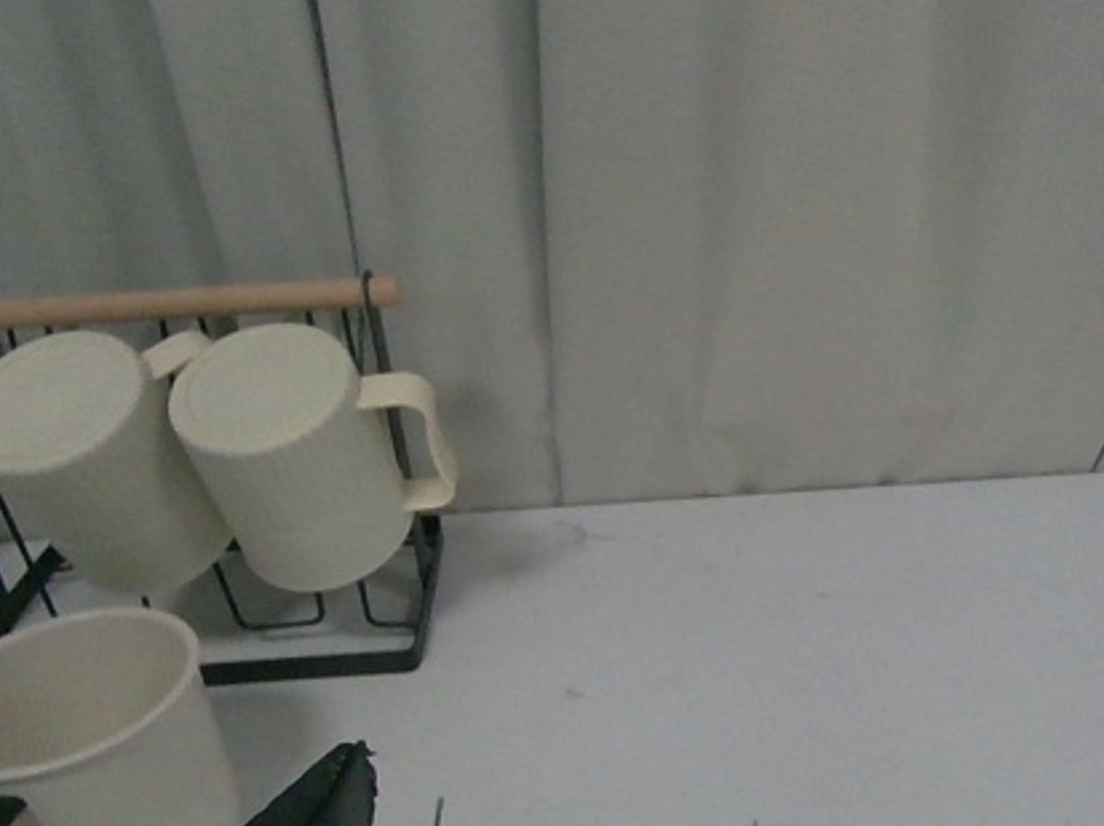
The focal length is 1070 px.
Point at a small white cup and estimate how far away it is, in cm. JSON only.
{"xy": [62, 423], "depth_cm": 42.4}
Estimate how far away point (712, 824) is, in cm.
43.9
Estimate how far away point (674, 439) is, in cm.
63.4
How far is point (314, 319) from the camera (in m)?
0.516
